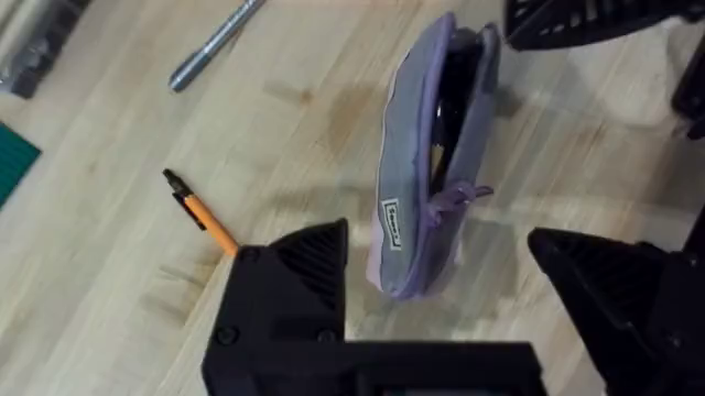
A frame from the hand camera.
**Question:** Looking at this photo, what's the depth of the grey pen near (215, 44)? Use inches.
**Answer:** 14.6

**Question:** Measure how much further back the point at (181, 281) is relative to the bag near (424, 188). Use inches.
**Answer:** 3.8

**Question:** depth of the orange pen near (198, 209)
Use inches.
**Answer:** 14.2

